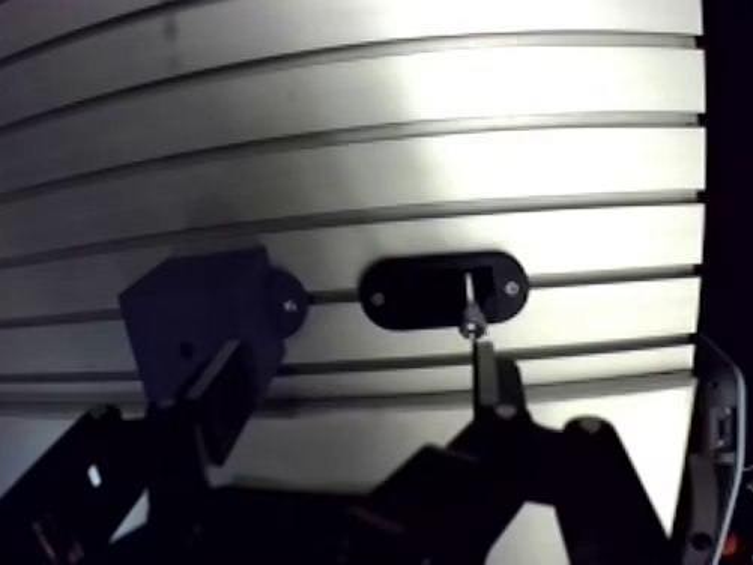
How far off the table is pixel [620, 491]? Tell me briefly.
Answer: Pixel [620, 491] is 26.0 centimetres above the table.
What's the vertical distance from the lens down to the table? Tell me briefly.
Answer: The lens's height over the table is 34.2 centimetres.
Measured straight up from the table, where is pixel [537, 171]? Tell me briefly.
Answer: Measured up from the table, pixel [537, 171] is at 0.0 centimetres.
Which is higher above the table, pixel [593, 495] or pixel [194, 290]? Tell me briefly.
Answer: Of pixel [593, 495] and pixel [194, 290], pixel [593, 495] is higher.
